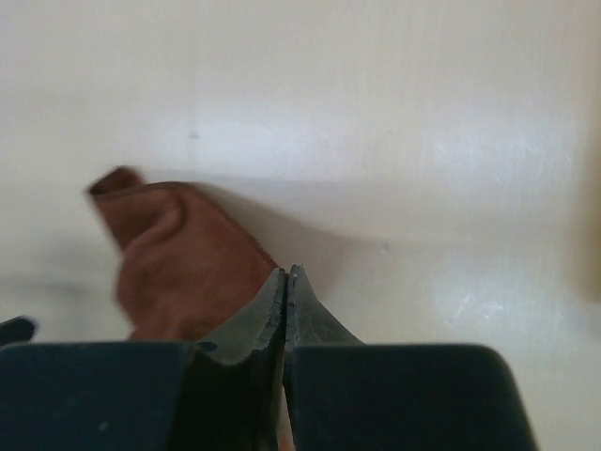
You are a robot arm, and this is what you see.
* **camera range to the surface at 584,218:** 20.9 centimeters
* **the surface at 522,178 camera depth:** 21.3 centimeters
* **the surface at 126,66 distance to camera:** 25.2 centimeters
* **sensor-to-surface at 454,124 distance:** 21.6 centimeters
* **the surface at 462,105 depth (from camera):** 21.3 centimeters
* **distance between the surface at 454,124 and the surface at 539,414:** 19.0 centimeters
